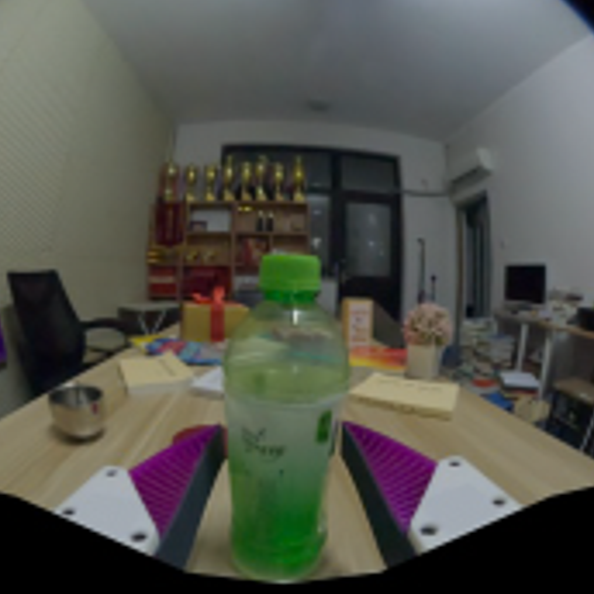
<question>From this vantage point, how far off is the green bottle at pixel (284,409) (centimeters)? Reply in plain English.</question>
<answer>The estimated depth of the green bottle at pixel (284,409) from the camera is 11 cm.</answer>
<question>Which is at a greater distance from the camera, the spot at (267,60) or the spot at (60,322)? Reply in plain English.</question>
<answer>Of the two, the spot at (267,60) and the spot at (60,322), the farther is the spot at (267,60).</answer>
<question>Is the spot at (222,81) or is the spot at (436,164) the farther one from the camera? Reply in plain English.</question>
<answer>Seen from the camera, of the spot at (222,81) and the spot at (436,164) the further one is the spot at (436,164).</answer>
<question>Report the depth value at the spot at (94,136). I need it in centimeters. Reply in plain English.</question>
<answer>Measured from the camera, the spot at (94,136) is 174 cm away.</answer>
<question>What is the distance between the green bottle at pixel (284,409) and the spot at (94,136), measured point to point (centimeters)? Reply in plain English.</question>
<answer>The green bottle at pixel (284,409) and the spot at (94,136) are 265 cm apart.</answer>
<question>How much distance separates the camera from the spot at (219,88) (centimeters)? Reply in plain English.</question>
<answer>The z-distance from the camera to the spot at (219,88) is 262 cm.</answer>
